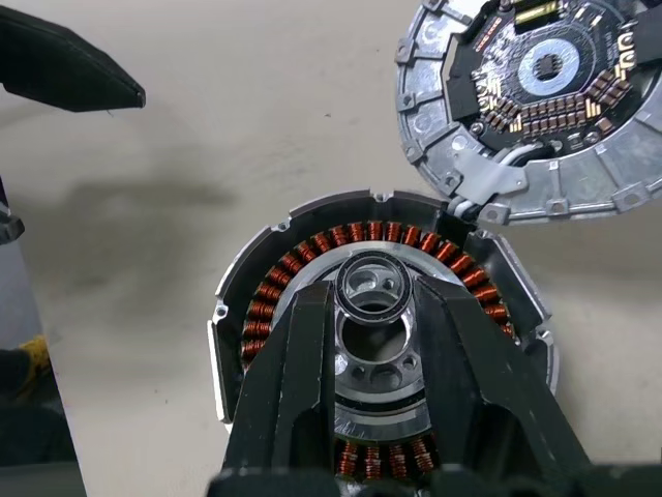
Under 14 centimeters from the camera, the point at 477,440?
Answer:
yes
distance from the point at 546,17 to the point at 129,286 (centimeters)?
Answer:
17.1 centimeters
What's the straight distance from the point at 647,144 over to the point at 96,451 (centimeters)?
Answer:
18.3 centimeters
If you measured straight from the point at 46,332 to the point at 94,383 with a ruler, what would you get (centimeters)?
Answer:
3.4 centimeters
